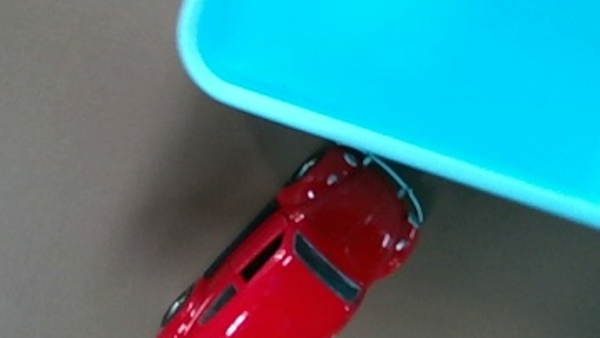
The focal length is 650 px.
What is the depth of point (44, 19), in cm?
23.3
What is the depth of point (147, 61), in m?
0.236
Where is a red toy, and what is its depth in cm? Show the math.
Pixel: (288, 283)
Endpoints: (239, 236), (338, 331)
Size in the image = √((338 - 239)² + (331 - 236)²) = 137 px
Physical size ≈ 4.7 cm
Distance = focal length × physical size / size in the image = 650 × 4.7 / 137 = 22.3 cm
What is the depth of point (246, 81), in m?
0.235
